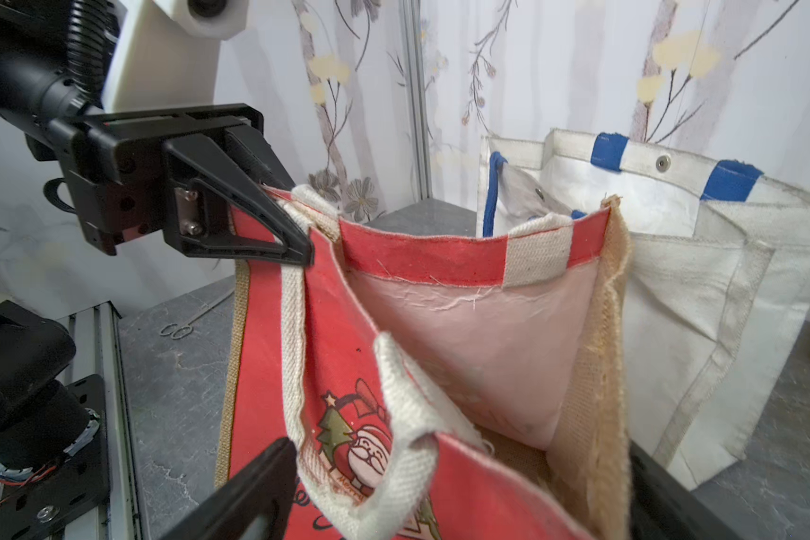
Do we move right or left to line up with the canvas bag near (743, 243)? I'd say right.
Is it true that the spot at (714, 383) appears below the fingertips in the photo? No.
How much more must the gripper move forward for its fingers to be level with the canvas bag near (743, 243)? It's 3.6 in.
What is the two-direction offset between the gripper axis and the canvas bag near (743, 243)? It's 6.0 in to the right and 1.1 in up in the gripper's frame.
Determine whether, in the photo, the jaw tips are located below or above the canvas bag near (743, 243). The jaw tips appear below the canvas bag near (743, 243) in the photo.
